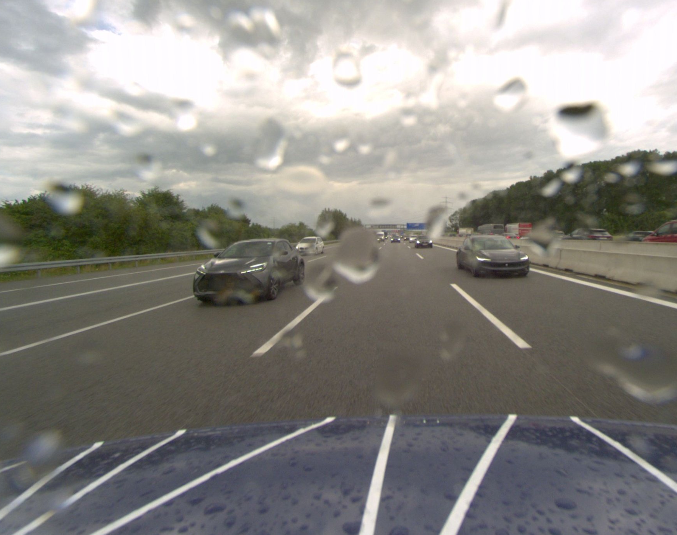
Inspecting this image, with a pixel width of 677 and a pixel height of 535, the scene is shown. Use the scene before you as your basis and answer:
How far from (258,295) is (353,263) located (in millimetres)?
12486

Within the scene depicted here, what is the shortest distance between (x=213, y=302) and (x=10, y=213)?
35671 mm

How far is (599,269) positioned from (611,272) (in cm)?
73

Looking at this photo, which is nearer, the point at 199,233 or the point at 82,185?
the point at 82,185

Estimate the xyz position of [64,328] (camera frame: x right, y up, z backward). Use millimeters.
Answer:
(-5260, -1154, -8101)

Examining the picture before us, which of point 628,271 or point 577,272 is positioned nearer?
point 628,271

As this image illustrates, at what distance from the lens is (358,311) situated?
7.89 metres

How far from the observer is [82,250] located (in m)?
34.5

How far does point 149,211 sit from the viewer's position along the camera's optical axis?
4183 centimetres

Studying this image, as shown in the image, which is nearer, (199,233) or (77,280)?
(77,280)

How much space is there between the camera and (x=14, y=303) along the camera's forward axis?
471 inches

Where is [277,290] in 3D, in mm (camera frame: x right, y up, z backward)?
(-1444, -575, -9459)

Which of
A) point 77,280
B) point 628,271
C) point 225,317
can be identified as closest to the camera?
point 225,317

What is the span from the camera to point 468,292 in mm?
9323

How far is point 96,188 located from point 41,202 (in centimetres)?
416

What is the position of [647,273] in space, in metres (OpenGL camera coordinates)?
(8.04, -0.20, -8.01)

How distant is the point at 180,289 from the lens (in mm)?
13179

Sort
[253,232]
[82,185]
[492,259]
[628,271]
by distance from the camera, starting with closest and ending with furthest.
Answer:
1. [628,271]
2. [492,259]
3. [82,185]
4. [253,232]

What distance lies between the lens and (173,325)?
777 centimetres

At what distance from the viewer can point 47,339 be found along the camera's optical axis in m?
7.26

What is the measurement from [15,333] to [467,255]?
1316 cm

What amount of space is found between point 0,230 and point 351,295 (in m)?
35.0

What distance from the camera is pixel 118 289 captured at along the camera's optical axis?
14.0 m
